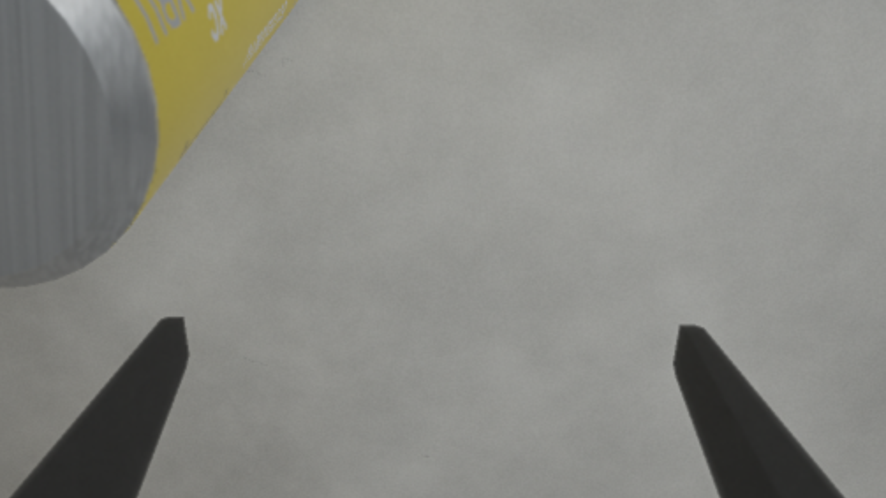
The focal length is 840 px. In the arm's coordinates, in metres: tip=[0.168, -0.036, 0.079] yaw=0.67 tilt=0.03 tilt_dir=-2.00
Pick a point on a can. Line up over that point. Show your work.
Can: pixel (41, 39)
Going straight down, the gripper lands at: (443, 34)
Offset right in the image ≈ -0.043 m
Offset up in the image ≈ 0.034 m
Image right, in the arm's axes = (cos(yaw), sin(yaw)) = (cos(0.67), sin(0.67)) = (0.784, 0.621)
Image up, in the arm's axes = (-sin(yaw), cos(yaw)) = (-0.621, 0.784)
Move = offset right · image right + offset up · image up = -0.043 · (0.784, 0.621) + 0.034 · (-0.621, 0.784) = (-0.055, 0.000) m
Goal = tip + move = (0.168, -0.036) + (-0.055, 0.000) = (0.113, -0.036) m
Length of the move = √((-0.055)² + 0.000²) = 0.055 m
Lined up before moving (within 0.02 m)? 0.055 ≥ 0.02, so no
